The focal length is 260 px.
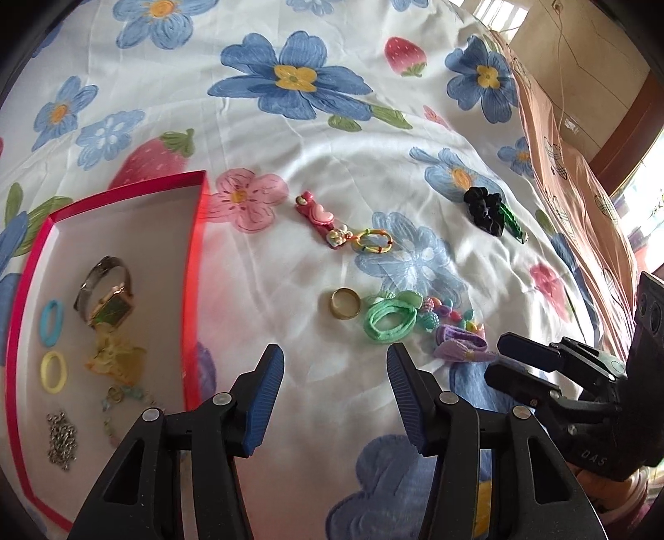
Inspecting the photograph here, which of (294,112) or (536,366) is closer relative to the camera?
(536,366)

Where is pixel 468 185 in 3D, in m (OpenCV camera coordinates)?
(0.195, -0.147, 0.323)

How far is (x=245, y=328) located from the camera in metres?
0.157

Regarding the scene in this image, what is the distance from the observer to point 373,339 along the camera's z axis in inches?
6.81

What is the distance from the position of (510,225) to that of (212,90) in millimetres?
493

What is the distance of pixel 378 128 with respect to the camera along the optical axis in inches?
13.15

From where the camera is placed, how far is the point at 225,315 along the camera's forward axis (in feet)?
0.516

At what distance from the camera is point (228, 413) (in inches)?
2.75

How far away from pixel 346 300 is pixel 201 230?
0.120 metres

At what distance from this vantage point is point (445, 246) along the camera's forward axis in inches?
9.58

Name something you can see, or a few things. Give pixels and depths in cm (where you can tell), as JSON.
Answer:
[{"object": "orange cloth", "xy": [581, 174]}, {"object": "pink clip", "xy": [318, 216], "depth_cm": 20.8}, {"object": "gold ring", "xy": [345, 303]}, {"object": "watch", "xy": [106, 290]}, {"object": "red-rimmed tray", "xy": [195, 266], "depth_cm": 15.2}, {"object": "green hair tie", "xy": [389, 318]}]

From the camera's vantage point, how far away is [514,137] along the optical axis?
456 millimetres

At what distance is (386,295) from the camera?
17.9 cm

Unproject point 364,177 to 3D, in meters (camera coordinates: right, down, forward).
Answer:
(0.030, -0.113, 0.254)

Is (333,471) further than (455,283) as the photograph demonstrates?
No

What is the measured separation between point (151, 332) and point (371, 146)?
12.15 inches

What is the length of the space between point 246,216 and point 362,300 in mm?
119
